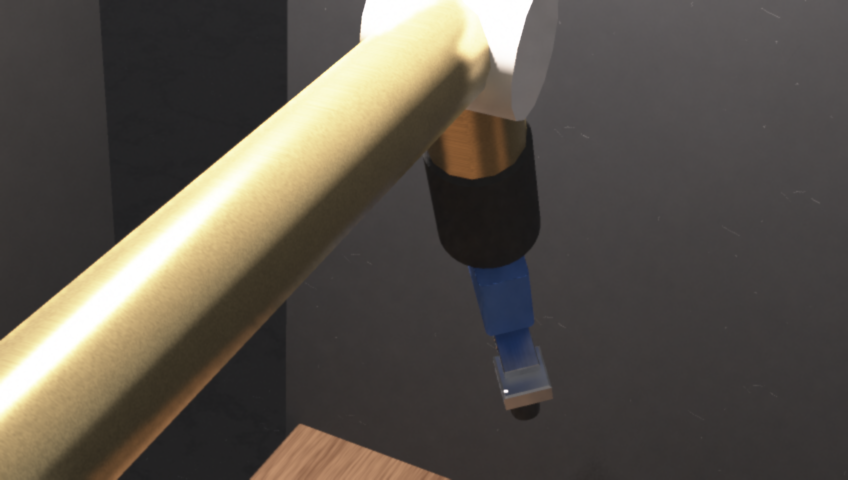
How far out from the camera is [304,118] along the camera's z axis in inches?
20.21

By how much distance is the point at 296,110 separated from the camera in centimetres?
51.9

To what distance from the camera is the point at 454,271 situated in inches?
40.66

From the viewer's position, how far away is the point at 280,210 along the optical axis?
1.542 ft

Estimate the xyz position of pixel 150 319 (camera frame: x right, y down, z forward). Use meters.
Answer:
(-0.068, 0.020, 0.409)

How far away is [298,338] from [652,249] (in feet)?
0.93

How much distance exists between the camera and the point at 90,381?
1.261 feet

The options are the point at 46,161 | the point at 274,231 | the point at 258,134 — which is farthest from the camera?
the point at 46,161

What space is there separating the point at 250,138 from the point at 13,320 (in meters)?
0.64

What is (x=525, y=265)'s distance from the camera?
756 mm

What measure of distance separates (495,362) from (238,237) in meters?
0.36

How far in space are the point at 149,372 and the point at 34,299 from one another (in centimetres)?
74.2

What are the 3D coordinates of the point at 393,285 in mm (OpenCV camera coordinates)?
(-20, 30, 1062)

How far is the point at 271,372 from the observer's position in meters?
2.23

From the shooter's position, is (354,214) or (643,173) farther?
(643,173)

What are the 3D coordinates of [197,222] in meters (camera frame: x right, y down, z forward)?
(-0.062, -0.005, 0.448)

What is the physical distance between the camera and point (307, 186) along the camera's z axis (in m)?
0.48

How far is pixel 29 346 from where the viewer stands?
1.271ft

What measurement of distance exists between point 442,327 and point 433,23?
0.48m

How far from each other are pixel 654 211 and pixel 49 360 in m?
0.60

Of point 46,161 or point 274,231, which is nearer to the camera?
point 274,231

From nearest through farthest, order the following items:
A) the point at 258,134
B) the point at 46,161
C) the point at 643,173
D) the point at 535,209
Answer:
the point at 258,134
the point at 535,209
the point at 643,173
the point at 46,161
